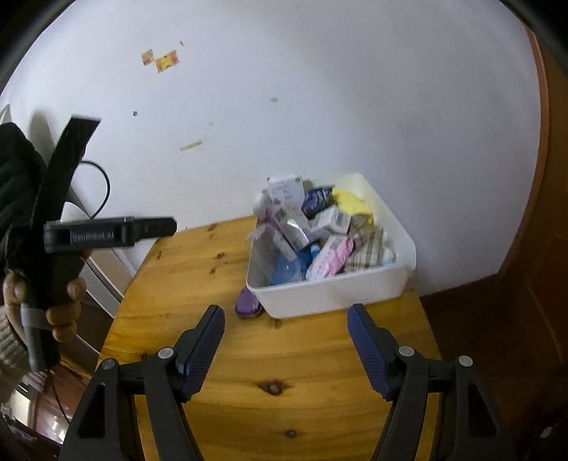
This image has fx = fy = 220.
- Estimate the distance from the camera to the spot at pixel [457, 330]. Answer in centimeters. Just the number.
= 81.1
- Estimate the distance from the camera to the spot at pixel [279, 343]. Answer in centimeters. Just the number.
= 31.2
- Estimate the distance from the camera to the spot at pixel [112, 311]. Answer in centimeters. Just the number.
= 58.4
